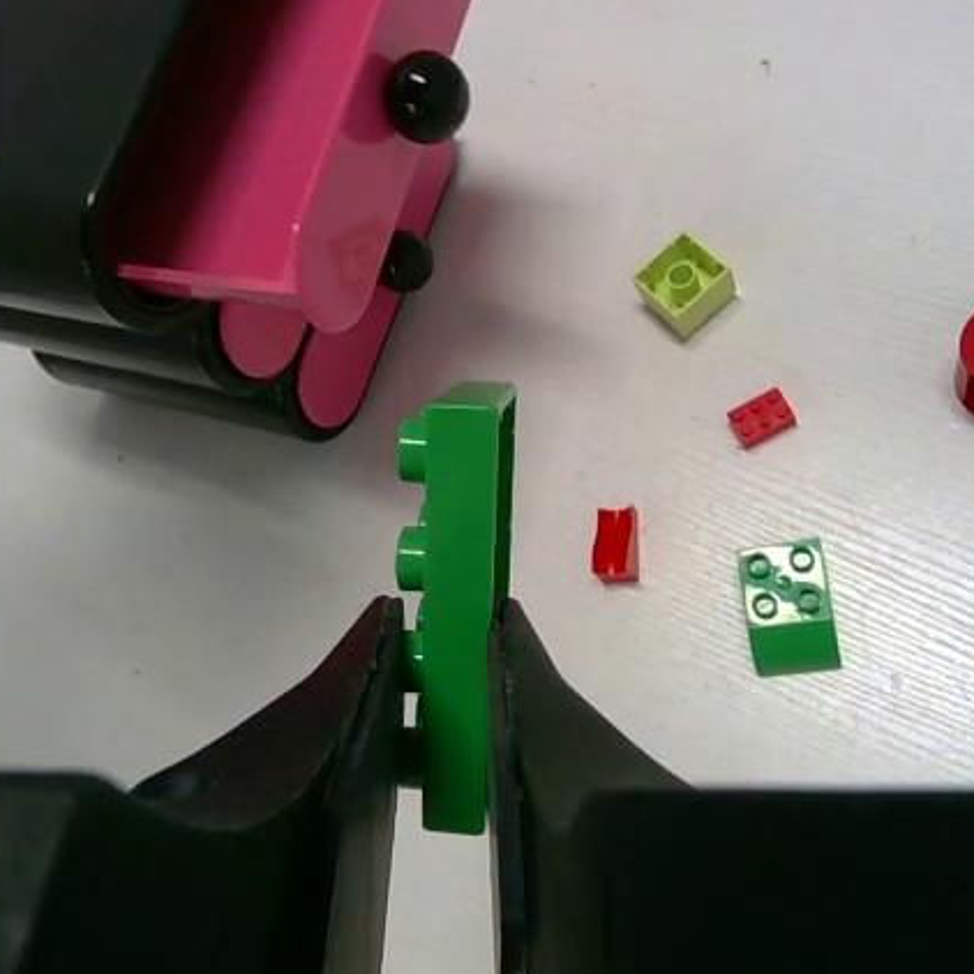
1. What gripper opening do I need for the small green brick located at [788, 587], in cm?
3.2 centimeters.
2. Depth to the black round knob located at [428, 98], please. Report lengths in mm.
308 millimeters.
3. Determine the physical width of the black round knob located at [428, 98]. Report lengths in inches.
1.2 inches.
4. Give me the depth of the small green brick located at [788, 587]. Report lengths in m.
0.344 meters.
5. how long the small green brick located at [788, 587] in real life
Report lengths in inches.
1.9 inches.
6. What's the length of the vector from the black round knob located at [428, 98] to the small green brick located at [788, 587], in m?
0.220 meters.
